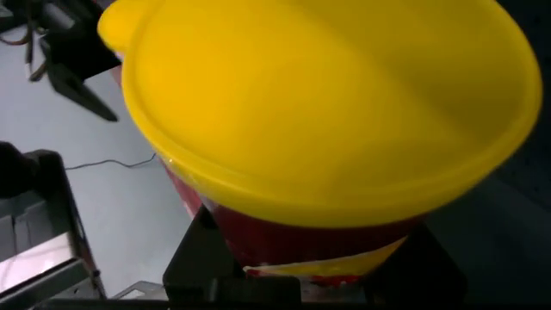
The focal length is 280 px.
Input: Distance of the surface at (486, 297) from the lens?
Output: 25.3 cm
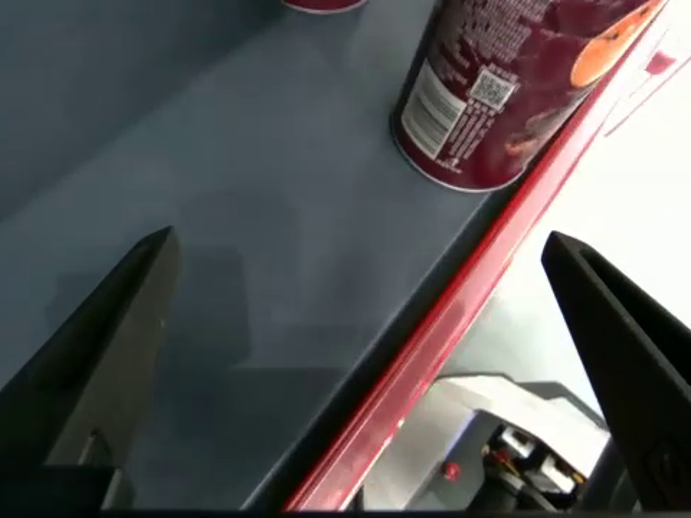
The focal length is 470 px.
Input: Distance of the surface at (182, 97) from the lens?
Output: 20.3 cm
